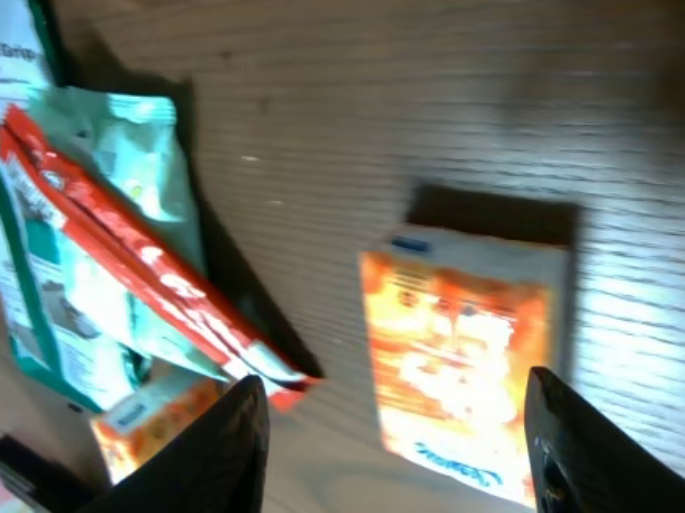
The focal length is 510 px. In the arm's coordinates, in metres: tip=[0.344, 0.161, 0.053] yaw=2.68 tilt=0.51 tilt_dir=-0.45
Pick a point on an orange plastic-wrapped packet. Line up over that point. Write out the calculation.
Orange plastic-wrapped packet: at (462, 293)
Where the gripper would land: (461, 315)
Offset right in the image ≈ 0.000 m
Offset up in the image ≈ 0.005 m
Image right, in the arm's axes = (cos(yaw), sin(yaw)) = (cos(2.68), sin(2.68)) = (-0.895, 0.445)
Image up, in the arm's axes = (-sin(yaw), cos(yaw)) = (-0.445, -0.895)
Move = offset right × image right + offset up × image up = 0.000 × (-0.895, 0.445) + 0.005 × (-0.445, -0.895) = (-0.002, -0.004) m
Goal = tip + move = (0.344, 0.161) + (-0.002, -0.004) = (0.342, 0.157) m
Length of the move = √((-0.002)² + (-0.004)²) = 0.004 m
Lined up already (within 0.02 m)? 0.004 < 0.02, so yes
